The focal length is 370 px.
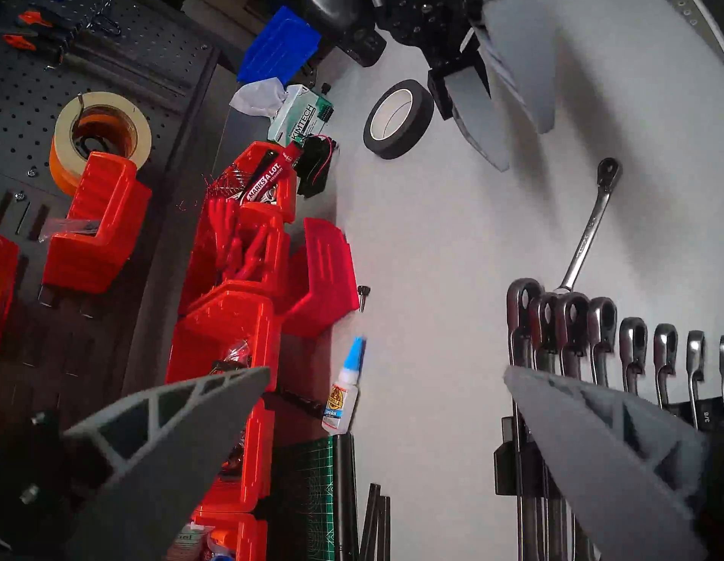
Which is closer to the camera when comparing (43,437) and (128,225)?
(43,437)

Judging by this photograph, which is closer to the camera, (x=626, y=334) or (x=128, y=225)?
(x=626, y=334)

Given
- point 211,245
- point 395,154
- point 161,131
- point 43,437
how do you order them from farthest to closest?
point 161,131 > point 211,245 > point 395,154 > point 43,437

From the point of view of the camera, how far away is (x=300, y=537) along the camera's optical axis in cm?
41.6

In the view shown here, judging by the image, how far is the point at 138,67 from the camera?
0.57m

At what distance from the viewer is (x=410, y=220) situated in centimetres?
43.4

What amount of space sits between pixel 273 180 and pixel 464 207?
24.5 centimetres

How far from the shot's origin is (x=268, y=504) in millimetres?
478

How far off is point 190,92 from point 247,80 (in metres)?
0.12

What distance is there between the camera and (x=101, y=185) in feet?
1.25

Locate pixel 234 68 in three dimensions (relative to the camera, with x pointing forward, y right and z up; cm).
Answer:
(74.5, -27.5, 45.2)

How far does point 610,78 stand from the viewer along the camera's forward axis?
0.946 feet

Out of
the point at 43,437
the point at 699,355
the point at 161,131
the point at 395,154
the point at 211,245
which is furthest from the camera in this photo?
the point at 161,131

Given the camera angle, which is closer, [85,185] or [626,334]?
[626,334]

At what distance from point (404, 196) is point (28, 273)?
1.533 ft

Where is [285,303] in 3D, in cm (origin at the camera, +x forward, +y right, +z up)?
(43.8, -9.1, -2.8)

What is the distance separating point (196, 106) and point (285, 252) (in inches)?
15.91

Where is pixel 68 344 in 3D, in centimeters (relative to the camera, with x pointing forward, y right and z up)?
(40.4, -34.9, -7.7)

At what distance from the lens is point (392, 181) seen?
48.4 cm

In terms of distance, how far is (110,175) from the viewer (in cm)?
36.8

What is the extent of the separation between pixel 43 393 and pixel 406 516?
1.348ft

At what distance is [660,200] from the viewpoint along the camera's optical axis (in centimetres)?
23.5

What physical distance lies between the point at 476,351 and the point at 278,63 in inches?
25.26
